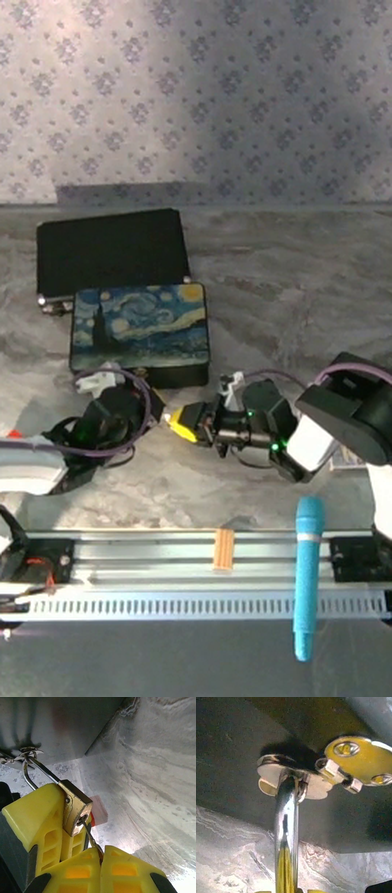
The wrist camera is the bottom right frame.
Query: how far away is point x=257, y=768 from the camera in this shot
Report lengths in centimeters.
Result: about 6.8 centimeters
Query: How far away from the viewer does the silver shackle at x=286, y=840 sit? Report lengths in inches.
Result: about 2.4 inches
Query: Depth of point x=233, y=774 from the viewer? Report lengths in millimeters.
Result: about 80 millimeters
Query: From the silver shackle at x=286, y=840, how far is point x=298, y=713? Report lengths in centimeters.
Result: about 2.9 centimeters
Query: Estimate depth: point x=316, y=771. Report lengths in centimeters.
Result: about 6.7 centimeters
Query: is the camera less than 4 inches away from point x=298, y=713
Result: yes
